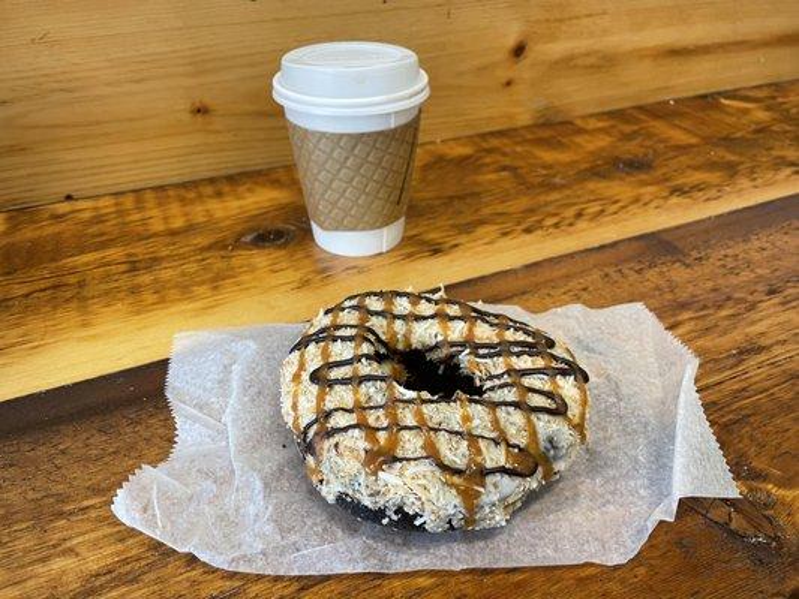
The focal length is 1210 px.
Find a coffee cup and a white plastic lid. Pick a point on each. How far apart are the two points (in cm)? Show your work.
Coffee cup: pixel (353, 138), depth ≈ 62.3 cm
White plastic lid: pixel (350, 80), depth ≈ 60.1 cm
Gap in the image plane ≈ 2.6 cm
Depth gap = 62.3 − 60.1 = 2.2 cm
Distance = √(gap in the image plane² + depth gap²) = √(2.6² + 2.2²) = 3.4 cm
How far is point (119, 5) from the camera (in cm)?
68.3
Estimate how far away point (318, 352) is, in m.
0.53
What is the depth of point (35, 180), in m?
0.71
